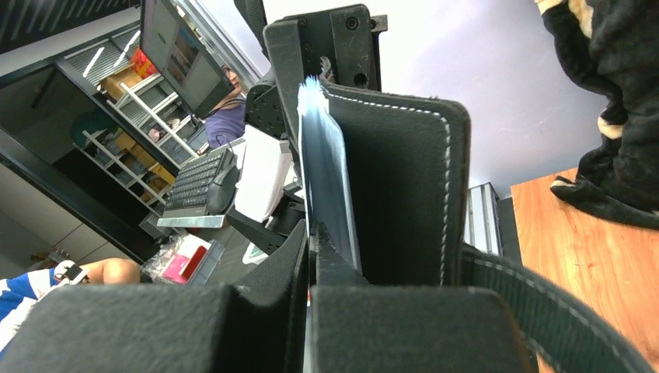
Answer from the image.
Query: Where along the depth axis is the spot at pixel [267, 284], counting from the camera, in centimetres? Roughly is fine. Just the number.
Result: 8
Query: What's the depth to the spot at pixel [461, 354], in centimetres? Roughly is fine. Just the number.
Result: 3
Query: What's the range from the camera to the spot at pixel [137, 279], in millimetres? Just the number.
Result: 1050
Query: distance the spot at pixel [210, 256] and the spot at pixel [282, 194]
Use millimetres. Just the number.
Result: 3455
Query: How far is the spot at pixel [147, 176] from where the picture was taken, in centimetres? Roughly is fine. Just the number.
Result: 453
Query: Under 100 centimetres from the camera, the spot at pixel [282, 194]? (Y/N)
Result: Y
